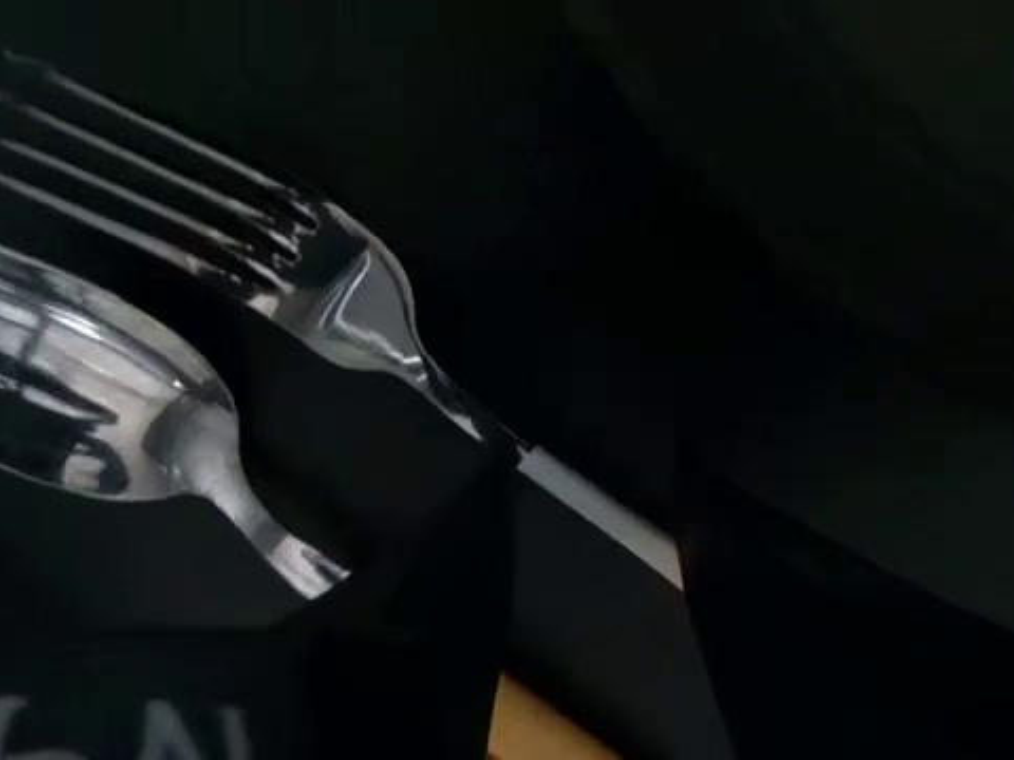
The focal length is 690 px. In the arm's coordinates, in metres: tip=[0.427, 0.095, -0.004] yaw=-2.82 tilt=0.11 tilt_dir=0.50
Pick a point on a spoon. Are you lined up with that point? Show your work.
Spoon: at (15, 359)
Where the gripper would land: (607, 506)
Gap right in the image ≈ -0.087 m
Gap up in the image ≈ 0.026 m
Image right, in the arm's axes = (cos(yaw), sin(yaw)) = (cos(-2.82), sin(-2.82)) = (-0.949, -0.316)
Image up, in the arm's axes = (-sin(yaw), cos(yaw)) = (0.316, -0.949)
Move = gap right × image right + gap up × image up = -0.087 × (-0.949, -0.316) + 0.026 × (0.316, -0.949) = (0.091, 0.003) m
New position = tip + move = (0.427, 0.095) + (0.091, 0.003) = (0.518, 0.098) m
Distance to move = √(0.091² + 0.003²) = 0.091 m
Lined up (within 0.02 m)? 0.091 ≥ 0.02, so no
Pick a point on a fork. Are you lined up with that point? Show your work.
Fork: at (250, 233)
Where the gripper would land: (607, 506)
Gap right in the image ≈ -0.050 m
Gap up in the image ≈ 0.044 m
Image right, in the arm's axes = (cos(yaw), sin(yaw)) = (cos(-2.82), sin(-2.82)) = (-0.949, -0.316)
Image up, in the arm's axes = (-sin(yaw), cos(yaw)) = (0.316, -0.949)
Move = gap right × image right + gap up × image up = -0.050 × (-0.949, -0.316) + 0.044 × (0.316, -0.949) = (0.061, -0.026) m
New position = tip + move = (0.427, 0.095) + (0.061, -0.026) = (0.488, 0.069) m
Distance to move = √(0.061² + (-0.026)²) = 0.066 m
Lined up (within 0.02 m)? 0.066 ≥ 0.02, so no
